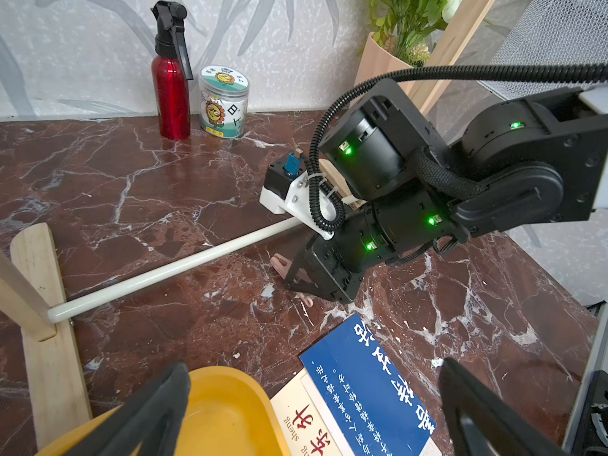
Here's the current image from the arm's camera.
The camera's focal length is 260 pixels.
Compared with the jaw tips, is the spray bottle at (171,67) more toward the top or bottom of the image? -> Top.
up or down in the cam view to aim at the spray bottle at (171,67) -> Up.
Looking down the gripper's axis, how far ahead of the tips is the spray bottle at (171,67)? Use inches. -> 13.9 inches.
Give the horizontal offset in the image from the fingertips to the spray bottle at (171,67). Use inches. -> Left by 7.8 inches.
